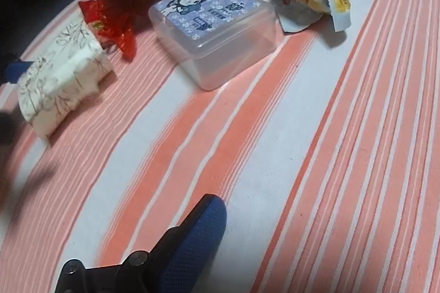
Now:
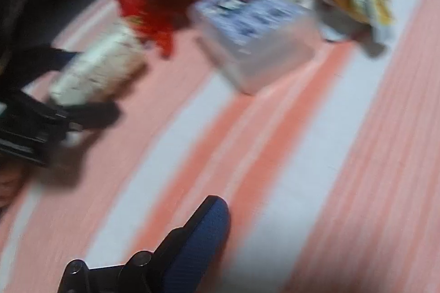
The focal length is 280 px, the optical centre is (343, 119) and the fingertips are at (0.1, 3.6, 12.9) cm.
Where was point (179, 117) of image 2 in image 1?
[140, 118]
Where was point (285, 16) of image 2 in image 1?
[241, 9]
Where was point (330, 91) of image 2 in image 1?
[289, 81]
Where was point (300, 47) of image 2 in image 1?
[258, 40]
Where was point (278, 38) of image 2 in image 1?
[235, 32]
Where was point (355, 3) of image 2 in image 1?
out of view
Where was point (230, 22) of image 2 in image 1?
[188, 19]
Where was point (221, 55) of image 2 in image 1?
[179, 52]
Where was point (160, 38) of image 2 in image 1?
[121, 40]
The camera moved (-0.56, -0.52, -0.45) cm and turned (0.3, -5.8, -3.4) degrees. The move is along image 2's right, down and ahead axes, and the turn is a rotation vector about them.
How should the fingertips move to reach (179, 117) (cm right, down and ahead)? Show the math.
Same point in image 1: (140, 118)
Lens distortion: too large to triangulate
Depth ≈ 15.2 cm
Right of the camera ≈ -10.1 cm
Down from the camera ≈ -0.1 cm
Offset = (right, down, depth) - fingertips = (-10.1, -0.1, 15.2) - (0.1, 3.6, 12.9) = (-10.2, -3.7, 2.3) cm
If I closed now, would that point be between the fingertips? no
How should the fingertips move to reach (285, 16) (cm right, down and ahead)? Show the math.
Same point in image 1: (241, 9)
Lens distortion: too large to triangulate
Depth ≈ 16.3 cm
Right of the camera ≈ -3.6 cm
Down from the camera ≈ -6.4 cm
Offset = (right, down, depth) - fingertips = (-3.6, -6.4, 16.3) - (0.1, 3.6, 12.9) = (-3.7, -10.0, 3.4) cm
If I closed now, would that point be between the fingertips? no
